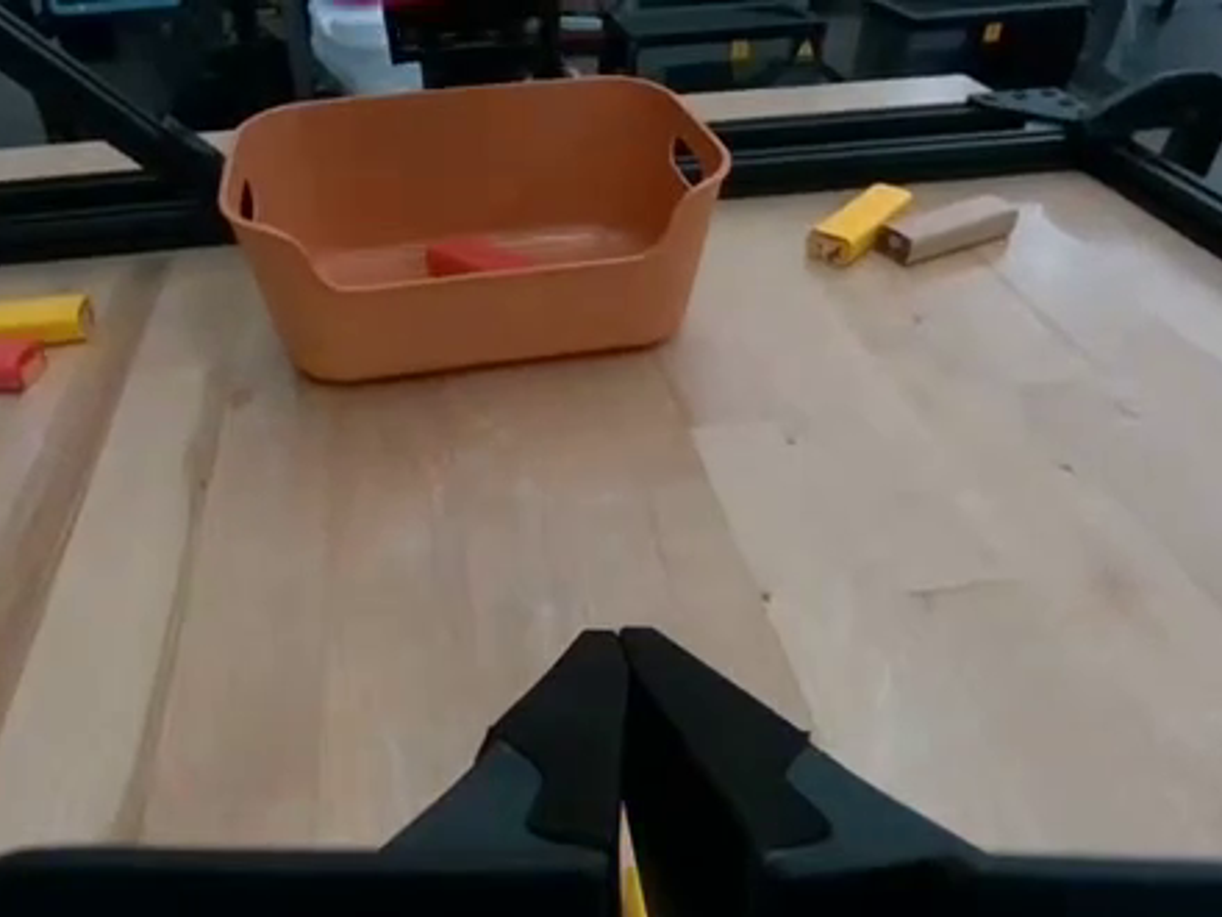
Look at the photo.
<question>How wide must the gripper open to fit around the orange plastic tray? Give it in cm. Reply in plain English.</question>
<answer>Maybe 18.1 centimeters.</answer>
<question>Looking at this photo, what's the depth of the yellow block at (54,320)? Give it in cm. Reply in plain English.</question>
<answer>That's 41.2 centimeters.</answer>
